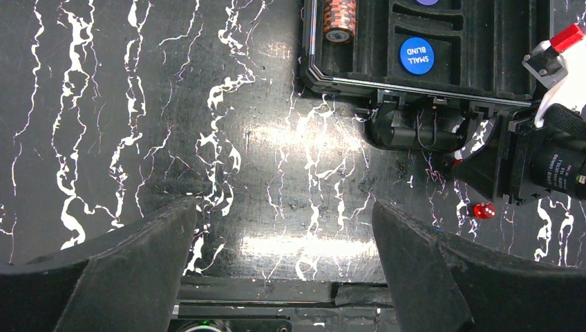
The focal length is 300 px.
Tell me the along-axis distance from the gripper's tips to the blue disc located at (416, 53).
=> 27.6cm.
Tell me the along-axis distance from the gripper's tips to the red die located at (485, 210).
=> 12.4cm.
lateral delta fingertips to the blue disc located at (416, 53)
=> Right by 16.8cm.
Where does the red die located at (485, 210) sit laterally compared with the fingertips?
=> Right by 26.2cm.
